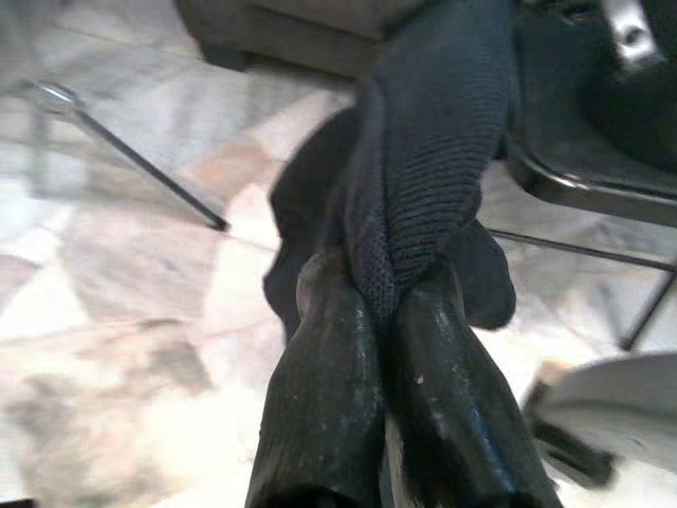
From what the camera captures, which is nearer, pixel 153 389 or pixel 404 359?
pixel 404 359

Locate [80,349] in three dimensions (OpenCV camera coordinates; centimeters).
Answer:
(-44.5, 15.9, 72.2)

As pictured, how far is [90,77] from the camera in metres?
1.01

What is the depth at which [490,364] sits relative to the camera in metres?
0.06

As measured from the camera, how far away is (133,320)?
0.77 metres

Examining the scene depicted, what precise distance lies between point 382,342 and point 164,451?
71.6cm

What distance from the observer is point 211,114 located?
1.00m

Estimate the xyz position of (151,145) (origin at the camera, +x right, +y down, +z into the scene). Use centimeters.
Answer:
(-42.2, -24.7, 93.9)

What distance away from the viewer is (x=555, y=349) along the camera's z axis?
0.81 m

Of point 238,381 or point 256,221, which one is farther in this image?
point 256,221

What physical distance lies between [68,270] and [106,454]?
347mm

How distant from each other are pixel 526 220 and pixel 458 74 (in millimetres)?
949

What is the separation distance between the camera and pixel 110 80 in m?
1.01

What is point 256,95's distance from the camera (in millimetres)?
1041

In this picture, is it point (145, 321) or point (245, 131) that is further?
point (245, 131)

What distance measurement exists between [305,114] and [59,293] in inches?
25.32

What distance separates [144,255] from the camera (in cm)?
82.3

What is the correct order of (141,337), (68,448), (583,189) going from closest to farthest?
(583,189) → (68,448) → (141,337)

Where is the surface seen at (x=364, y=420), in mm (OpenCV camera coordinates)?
(3, 21, 55)

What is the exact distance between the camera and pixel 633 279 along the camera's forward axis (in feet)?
2.90

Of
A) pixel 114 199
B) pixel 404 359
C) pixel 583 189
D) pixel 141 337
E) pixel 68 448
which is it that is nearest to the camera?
pixel 404 359

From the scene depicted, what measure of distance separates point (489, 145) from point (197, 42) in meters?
1.12

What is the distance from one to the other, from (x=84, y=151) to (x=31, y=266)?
0.28 metres
